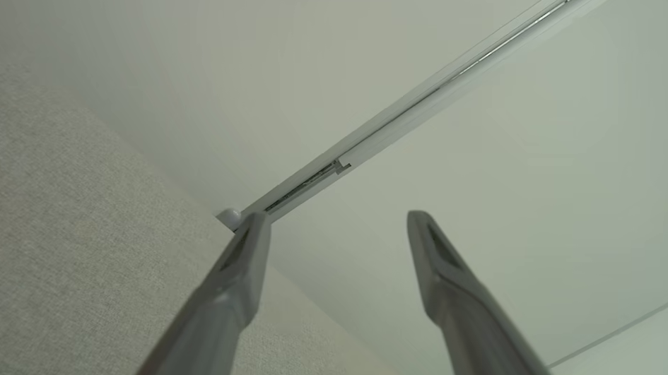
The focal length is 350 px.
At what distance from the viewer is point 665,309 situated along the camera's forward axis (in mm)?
1054

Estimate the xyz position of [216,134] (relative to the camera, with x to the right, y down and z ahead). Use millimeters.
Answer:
(-228, -103, 688)

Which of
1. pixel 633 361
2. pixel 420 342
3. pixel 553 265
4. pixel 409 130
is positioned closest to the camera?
pixel 409 130

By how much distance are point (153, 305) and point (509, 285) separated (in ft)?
3.122

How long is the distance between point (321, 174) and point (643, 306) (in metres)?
1.171

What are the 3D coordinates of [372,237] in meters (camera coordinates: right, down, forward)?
(0.094, 0.121, 0.828)

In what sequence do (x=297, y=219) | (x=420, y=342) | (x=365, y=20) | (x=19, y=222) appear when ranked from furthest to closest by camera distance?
1. (x=420, y=342)
2. (x=297, y=219)
3. (x=365, y=20)
4. (x=19, y=222)

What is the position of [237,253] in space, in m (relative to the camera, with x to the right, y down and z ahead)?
(-0.025, 0.017, 0.089)

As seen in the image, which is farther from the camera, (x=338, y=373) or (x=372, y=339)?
(x=372, y=339)

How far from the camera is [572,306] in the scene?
3.355 ft

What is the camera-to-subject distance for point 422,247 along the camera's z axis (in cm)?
8.9

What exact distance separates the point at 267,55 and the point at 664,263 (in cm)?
126.6

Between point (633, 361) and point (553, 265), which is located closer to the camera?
point (553, 265)

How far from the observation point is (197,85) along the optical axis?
0.641 meters

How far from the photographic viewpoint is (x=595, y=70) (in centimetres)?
69.1

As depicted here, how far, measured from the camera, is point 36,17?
0.563 metres

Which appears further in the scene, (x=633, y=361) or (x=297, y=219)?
(x=633, y=361)

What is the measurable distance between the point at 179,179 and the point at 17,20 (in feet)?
1.184

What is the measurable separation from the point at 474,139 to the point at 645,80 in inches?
15.50

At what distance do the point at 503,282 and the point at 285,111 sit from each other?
747mm

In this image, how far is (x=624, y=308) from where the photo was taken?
1058mm

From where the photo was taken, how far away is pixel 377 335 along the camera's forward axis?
99.0cm

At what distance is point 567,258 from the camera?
3.036 feet
